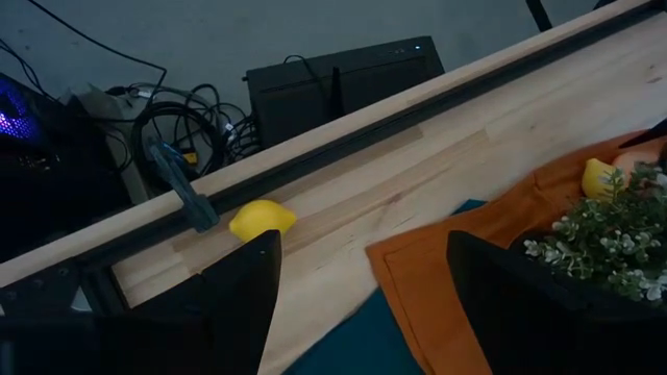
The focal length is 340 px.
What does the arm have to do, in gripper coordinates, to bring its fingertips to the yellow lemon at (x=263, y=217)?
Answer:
left by 78 millimeters; down by 74 millimeters; forward by 188 millimeters
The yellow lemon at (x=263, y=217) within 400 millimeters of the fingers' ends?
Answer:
yes
